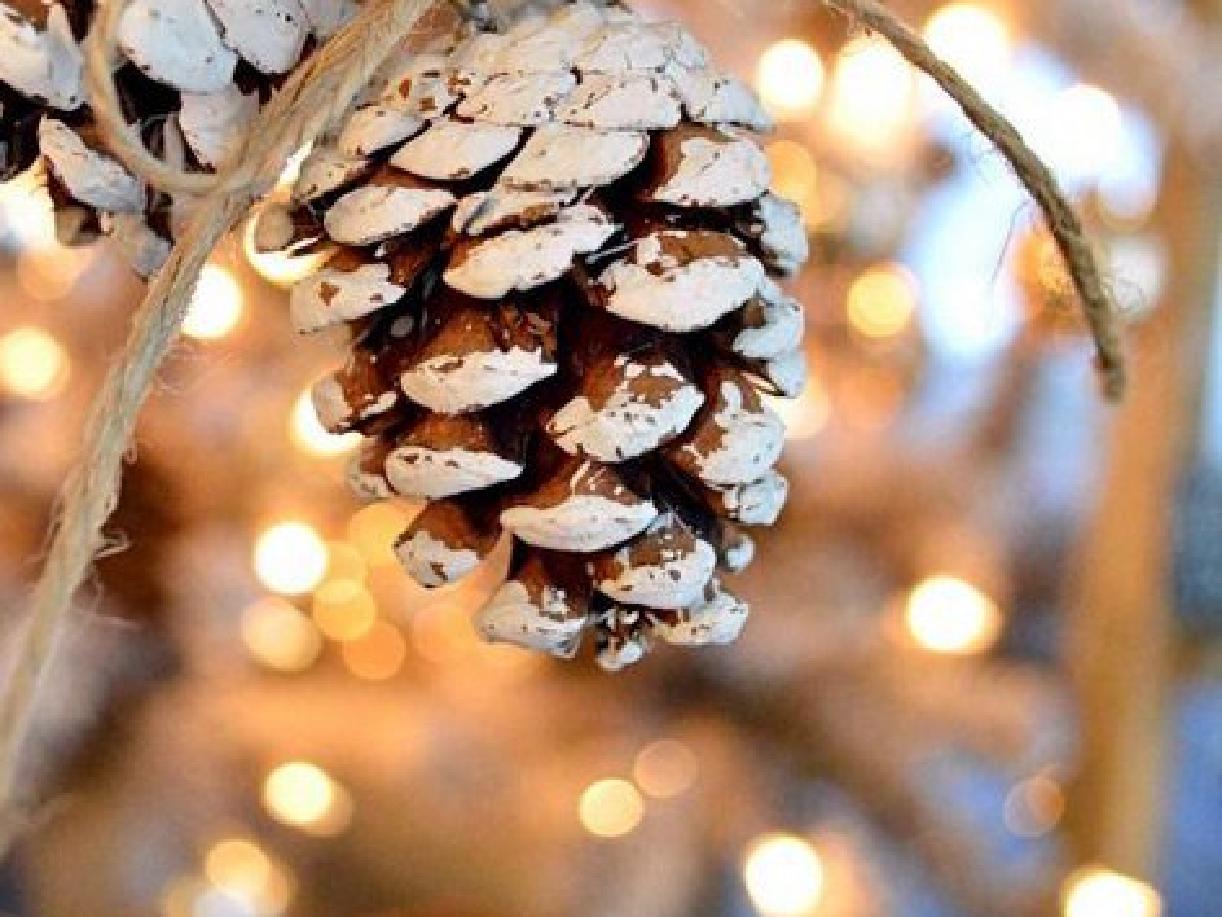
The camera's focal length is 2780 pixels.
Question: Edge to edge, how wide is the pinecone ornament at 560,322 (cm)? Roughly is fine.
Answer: 4

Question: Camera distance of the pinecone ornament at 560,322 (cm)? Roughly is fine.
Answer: 20

